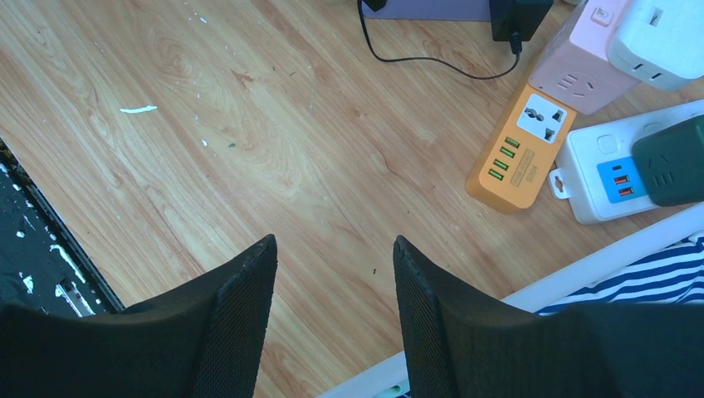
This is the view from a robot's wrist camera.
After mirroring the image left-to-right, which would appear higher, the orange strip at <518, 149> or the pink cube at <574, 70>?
The pink cube
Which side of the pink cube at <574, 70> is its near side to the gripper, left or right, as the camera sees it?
Left
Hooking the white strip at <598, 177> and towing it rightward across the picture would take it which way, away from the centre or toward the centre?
Away from the centre
